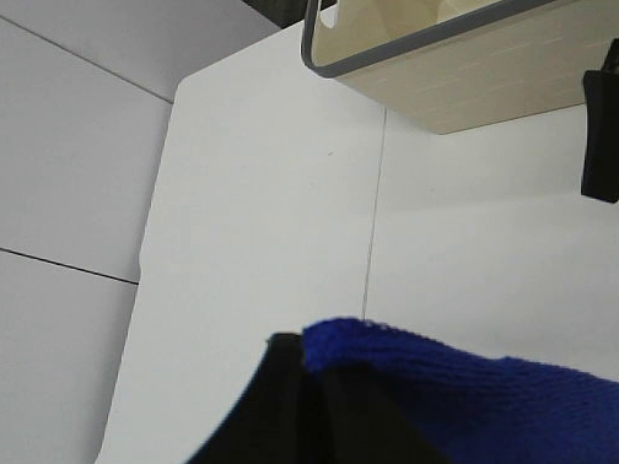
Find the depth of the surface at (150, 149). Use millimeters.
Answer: 1253 millimeters
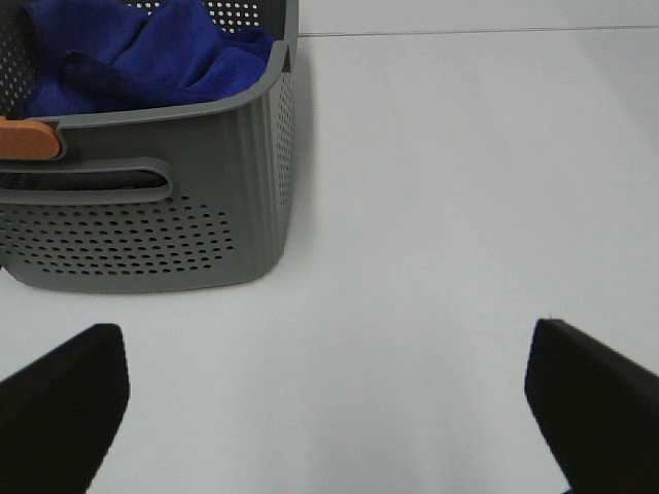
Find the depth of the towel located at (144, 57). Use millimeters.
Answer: 495 millimeters
